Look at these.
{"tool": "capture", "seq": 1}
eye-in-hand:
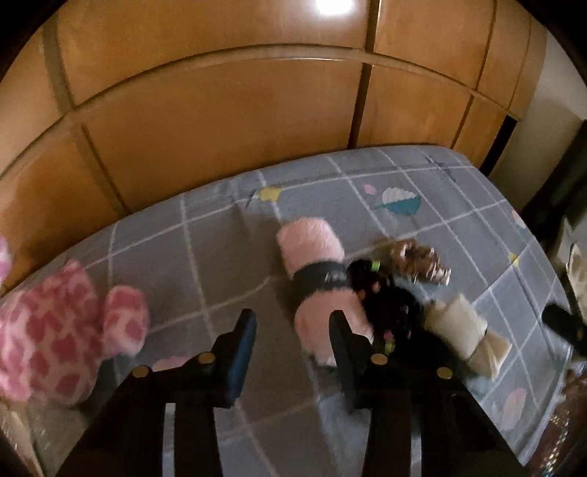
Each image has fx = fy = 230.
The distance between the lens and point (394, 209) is 0.25 m.
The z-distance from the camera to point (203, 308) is 0.18 m.
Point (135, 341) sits 0.13 m from the camera.
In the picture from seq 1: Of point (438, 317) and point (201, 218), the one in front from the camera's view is point (438, 317).
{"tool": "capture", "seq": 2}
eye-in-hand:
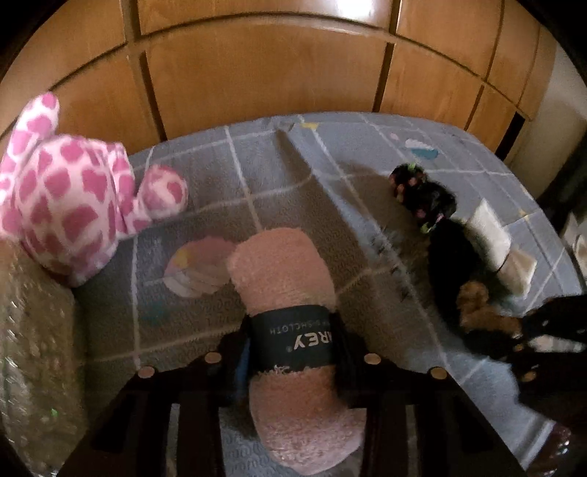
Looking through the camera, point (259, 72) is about 0.24 m away.
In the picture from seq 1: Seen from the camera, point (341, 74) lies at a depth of 0.23 m.
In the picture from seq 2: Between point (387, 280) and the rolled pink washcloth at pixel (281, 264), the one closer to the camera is the rolled pink washcloth at pixel (281, 264).
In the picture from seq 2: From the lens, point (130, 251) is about 0.15 m away.
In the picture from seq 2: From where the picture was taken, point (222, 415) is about 0.10 m away.
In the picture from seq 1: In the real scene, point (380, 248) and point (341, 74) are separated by 0.25 m, point to point.
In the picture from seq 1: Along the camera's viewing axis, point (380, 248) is 0.22 m out.
